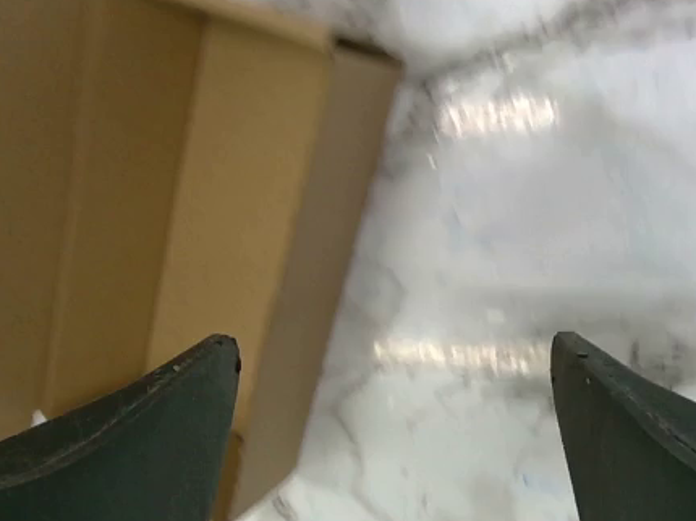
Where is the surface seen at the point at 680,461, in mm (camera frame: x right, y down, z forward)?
(40, 24, 72)

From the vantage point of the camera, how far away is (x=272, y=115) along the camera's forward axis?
9.31 inches

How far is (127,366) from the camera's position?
0.957ft

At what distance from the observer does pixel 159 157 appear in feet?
0.830

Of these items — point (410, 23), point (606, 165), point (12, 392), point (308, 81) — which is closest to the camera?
point (606, 165)

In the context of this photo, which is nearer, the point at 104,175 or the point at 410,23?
the point at 410,23

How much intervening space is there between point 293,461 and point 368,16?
0.569ft

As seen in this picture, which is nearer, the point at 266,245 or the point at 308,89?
the point at 308,89

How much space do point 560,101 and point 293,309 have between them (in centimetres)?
10.6

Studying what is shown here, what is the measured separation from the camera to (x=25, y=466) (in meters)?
0.080

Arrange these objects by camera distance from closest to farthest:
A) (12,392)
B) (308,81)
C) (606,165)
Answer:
(606,165) → (308,81) → (12,392)

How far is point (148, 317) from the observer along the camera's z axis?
0.287 m

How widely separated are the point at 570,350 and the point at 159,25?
18.3 cm

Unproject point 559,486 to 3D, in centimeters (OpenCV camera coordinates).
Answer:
(7.3, 7.8, 21.2)

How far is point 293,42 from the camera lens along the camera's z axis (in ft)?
0.741

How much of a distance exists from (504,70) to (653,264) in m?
0.074

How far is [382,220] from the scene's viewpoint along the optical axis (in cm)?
22.4

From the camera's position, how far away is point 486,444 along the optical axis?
0.729 ft

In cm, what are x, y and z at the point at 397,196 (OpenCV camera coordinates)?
(1.7, -2.2, 21.9)

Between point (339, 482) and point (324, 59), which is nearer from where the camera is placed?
point (324, 59)

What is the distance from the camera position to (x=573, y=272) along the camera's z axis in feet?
0.636

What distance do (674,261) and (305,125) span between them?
132mm

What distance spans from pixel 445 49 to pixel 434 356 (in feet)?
0.343
